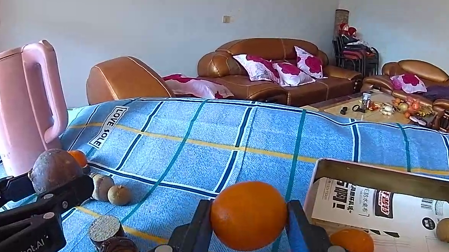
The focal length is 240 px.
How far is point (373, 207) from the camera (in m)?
0.230
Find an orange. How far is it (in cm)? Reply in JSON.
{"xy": [247, 212], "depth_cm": 10.3}
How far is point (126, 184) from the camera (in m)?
0.272
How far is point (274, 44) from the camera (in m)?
2.770
